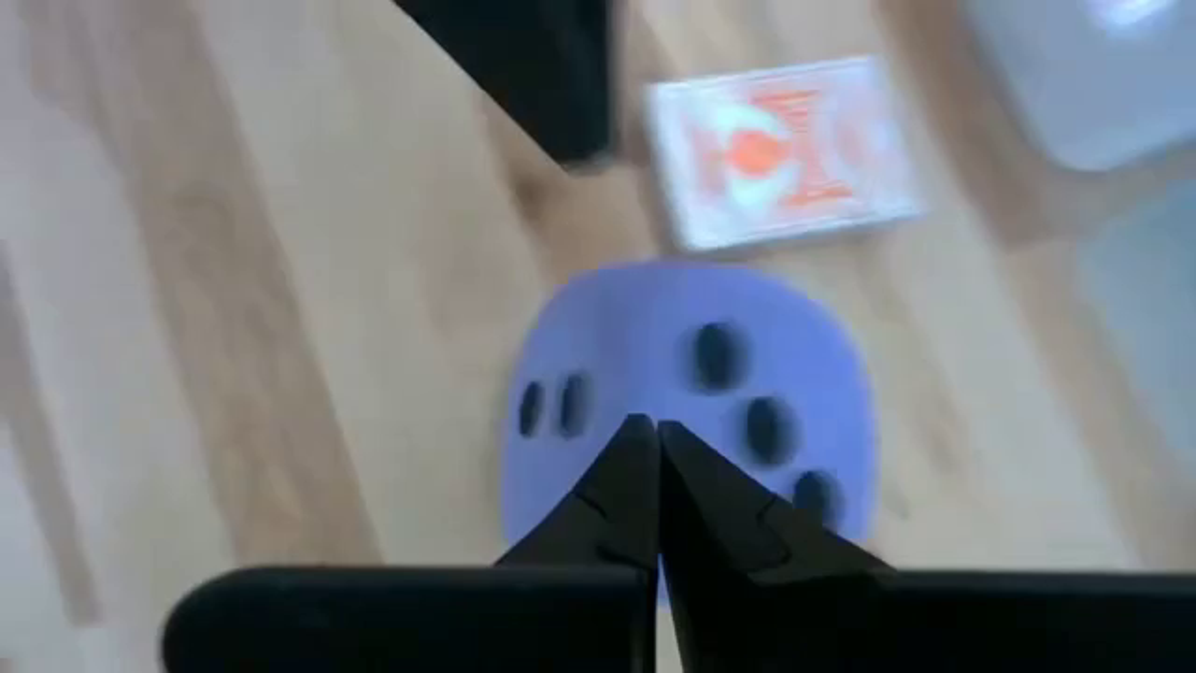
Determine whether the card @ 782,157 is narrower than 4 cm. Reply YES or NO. NO.
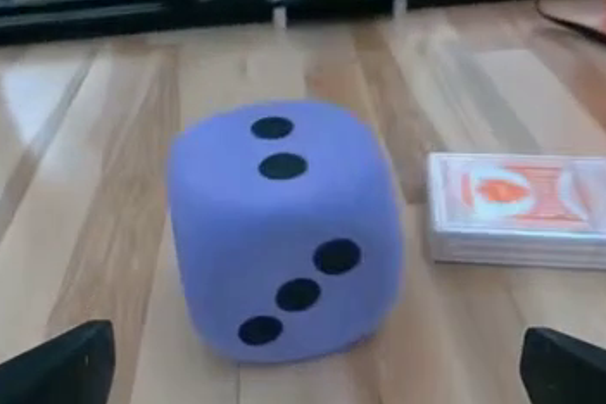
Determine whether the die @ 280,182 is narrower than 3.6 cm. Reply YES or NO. NO.
